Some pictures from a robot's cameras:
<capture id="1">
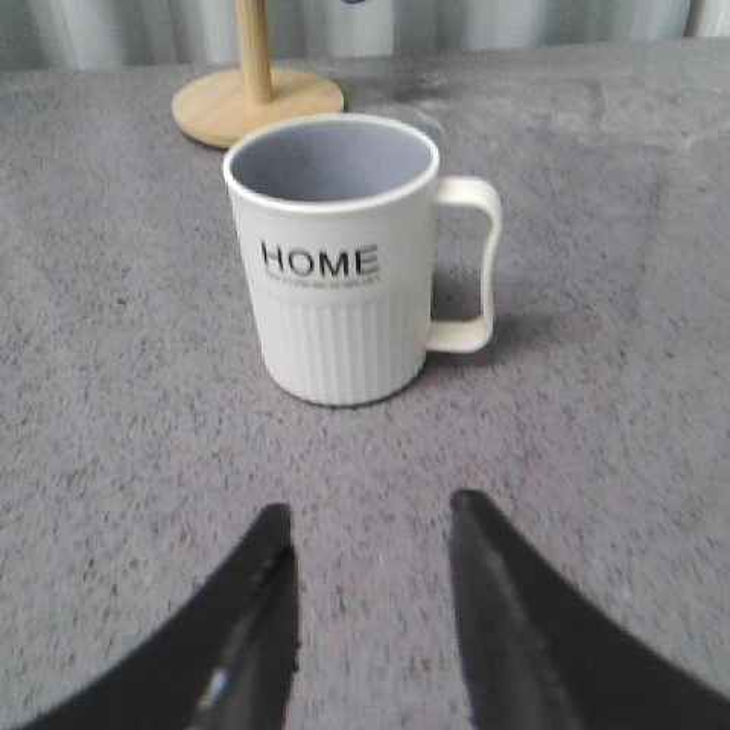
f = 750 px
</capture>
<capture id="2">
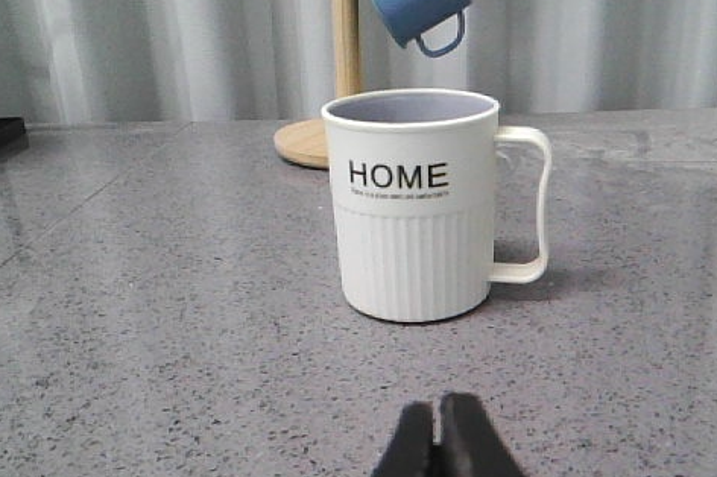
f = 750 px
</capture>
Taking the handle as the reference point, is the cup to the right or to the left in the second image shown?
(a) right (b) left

b

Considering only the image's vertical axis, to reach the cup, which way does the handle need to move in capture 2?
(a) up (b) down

a

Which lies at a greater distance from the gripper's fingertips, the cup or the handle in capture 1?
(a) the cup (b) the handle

b

